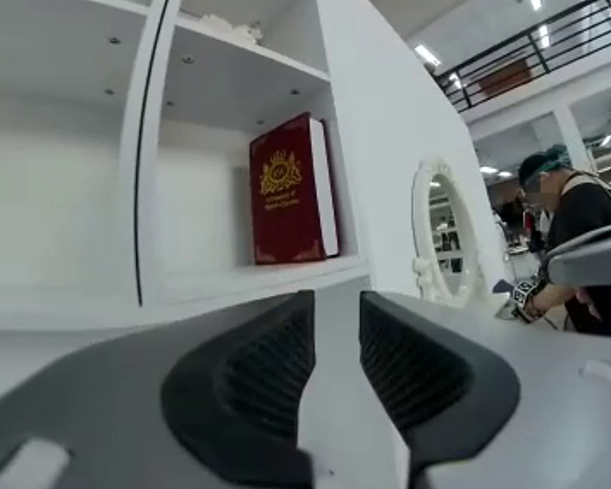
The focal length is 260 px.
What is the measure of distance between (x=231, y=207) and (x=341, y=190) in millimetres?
232

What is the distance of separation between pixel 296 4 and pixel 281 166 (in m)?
0.398

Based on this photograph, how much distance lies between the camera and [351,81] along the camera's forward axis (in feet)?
2.605

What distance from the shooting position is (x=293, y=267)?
33.9 cm

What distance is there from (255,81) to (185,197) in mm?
236

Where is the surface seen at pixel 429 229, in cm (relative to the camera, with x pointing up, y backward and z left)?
(4.0, -92.7, -46.7)

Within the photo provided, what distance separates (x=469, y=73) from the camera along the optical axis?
321.8 cm

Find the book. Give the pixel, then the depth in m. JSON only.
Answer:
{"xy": [291, 190], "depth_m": 0.378}

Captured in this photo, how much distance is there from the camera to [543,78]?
85.13 inches

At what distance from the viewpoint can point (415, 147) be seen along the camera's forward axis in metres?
1.052

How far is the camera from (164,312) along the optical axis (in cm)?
21.8

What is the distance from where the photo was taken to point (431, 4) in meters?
3.232

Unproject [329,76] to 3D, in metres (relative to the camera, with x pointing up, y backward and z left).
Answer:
(0.276, -0.368, -0.036)

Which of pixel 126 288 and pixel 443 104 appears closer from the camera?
pixel 126 288

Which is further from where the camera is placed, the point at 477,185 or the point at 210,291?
the point at 477,185

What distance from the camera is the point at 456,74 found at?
3.371 metres

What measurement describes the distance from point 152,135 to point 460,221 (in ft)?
4.602

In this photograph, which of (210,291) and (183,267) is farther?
(183,267)
